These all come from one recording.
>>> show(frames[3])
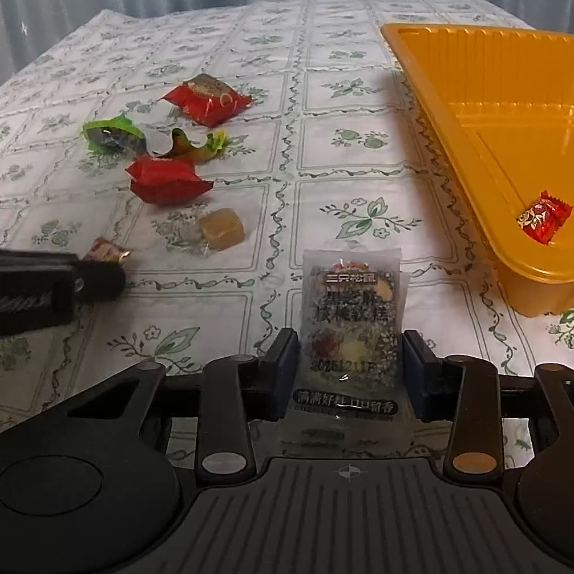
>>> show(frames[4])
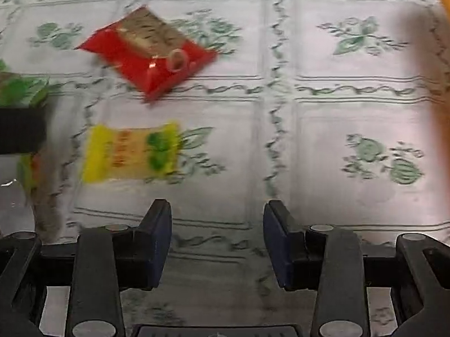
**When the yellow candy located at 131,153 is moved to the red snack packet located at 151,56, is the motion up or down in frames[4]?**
Up

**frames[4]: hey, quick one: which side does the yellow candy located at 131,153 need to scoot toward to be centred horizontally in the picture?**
Right

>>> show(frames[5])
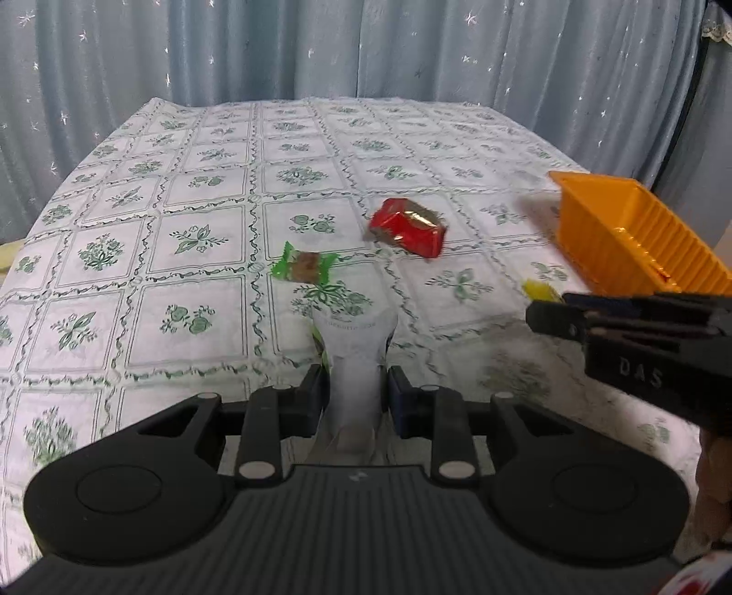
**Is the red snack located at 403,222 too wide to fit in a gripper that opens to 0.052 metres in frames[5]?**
No

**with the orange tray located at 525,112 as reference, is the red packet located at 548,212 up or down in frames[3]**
Down

